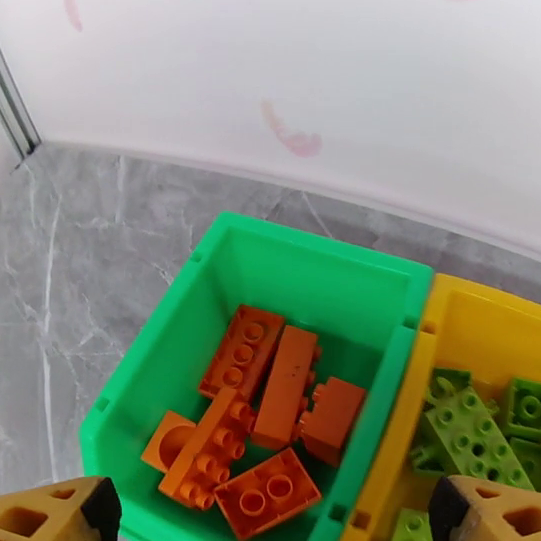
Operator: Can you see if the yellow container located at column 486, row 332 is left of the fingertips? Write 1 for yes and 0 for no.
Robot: 0
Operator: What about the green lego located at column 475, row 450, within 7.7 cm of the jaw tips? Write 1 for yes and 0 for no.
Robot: 0
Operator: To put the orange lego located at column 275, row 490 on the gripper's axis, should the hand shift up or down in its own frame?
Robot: down
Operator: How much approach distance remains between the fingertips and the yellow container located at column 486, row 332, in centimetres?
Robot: 11.0
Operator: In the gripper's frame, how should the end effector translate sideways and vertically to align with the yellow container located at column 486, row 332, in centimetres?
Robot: 11.2 to the right, 2.4 down
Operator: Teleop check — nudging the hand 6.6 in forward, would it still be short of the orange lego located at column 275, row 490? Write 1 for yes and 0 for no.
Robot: 0
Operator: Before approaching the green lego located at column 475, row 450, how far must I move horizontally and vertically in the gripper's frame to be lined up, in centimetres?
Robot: 10.4 to the right, 7.2 down
